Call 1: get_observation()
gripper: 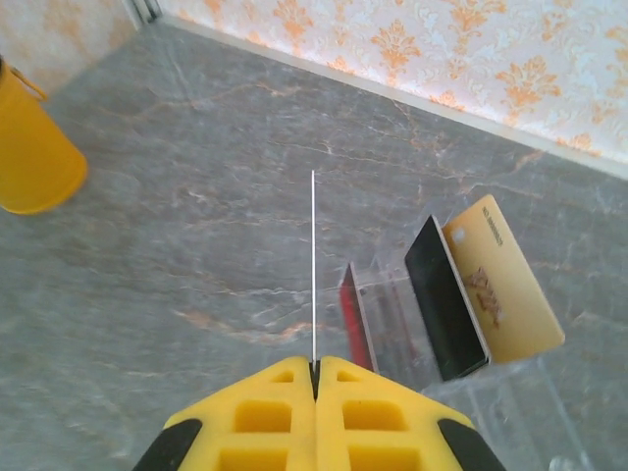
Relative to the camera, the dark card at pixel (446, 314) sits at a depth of twenty-one centimetres.
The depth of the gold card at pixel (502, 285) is twenty centimetres.
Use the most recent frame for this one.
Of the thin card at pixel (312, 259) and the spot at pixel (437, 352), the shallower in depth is the spot at pixel (437, 352).
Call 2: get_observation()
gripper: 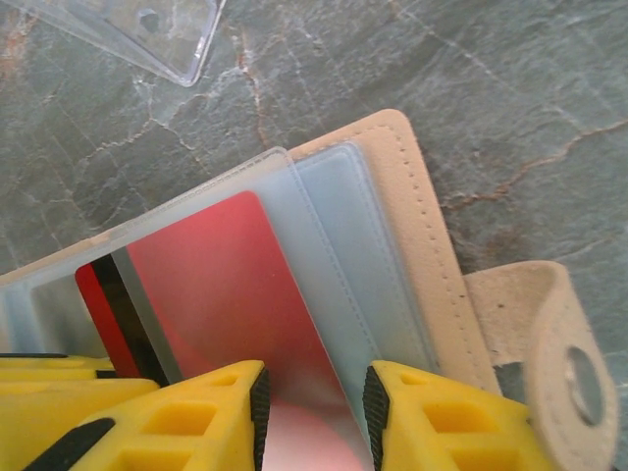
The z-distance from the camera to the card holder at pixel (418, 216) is nine centimetres.
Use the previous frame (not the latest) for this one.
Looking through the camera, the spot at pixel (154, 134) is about forty-three centimetres away.
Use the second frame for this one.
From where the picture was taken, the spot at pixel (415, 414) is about six centimetres away.
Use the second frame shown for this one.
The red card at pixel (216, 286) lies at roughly ten centimetres from the camera.
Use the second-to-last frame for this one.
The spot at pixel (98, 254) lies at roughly thirty-five centimetres from the camera.
